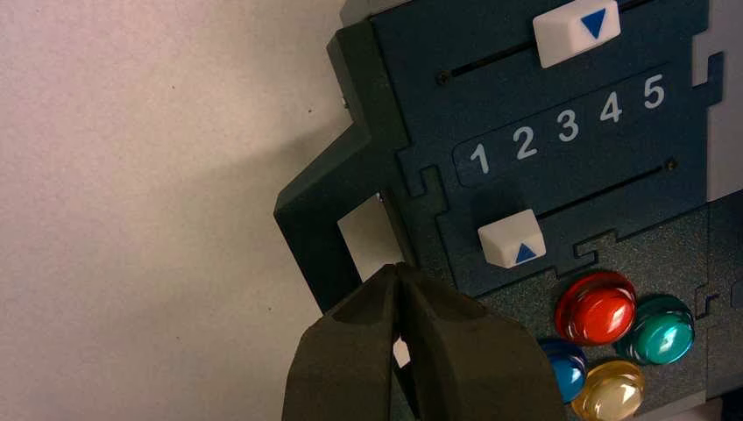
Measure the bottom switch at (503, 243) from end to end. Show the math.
Physical size ≈ 1.8 cm
Opposite edges: (484, 251), (539, 231)
Size in the image = √((539 − 484)² + (251 − 231)²) = 59 px
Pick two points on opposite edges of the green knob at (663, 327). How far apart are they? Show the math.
Physical size ≈ 3.0 cm
Opposite edges: (643, 363), (679, 301)
Size in the image = √((679 − 643)² + (363 − 301)²) = 72 px
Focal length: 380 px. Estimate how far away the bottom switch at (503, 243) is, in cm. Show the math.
Distance = focal length × physical size / size in the image = 380 × 1.8 / 59 = 11.6 cm
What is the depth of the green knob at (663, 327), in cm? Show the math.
Distance = focal length × physical size / size in the image = 380 × 3.0 / 72 = 15.8 cm
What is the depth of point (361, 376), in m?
0.070
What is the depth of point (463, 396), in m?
0.070
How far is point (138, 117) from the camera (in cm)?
17.7
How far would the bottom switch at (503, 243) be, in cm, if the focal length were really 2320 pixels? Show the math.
Distance = focal length × physical size / size in the image = 2320 × 1.8 / 59 = 70.8 cm
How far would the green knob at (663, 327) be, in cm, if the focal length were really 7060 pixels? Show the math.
Distance = focal length × physical size / size in the image = 7060 × 3.0 / 72 = 294.2 cm
